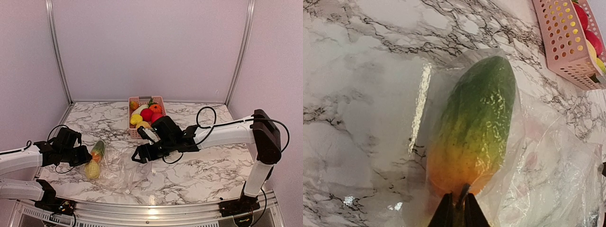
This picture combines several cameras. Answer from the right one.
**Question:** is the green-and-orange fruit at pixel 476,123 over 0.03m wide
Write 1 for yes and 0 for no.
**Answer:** 1

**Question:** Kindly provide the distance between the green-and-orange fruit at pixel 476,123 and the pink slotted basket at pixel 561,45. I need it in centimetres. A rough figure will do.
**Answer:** 23cm or so.

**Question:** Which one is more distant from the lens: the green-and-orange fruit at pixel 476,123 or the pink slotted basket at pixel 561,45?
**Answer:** The pink slotted basket is further away.

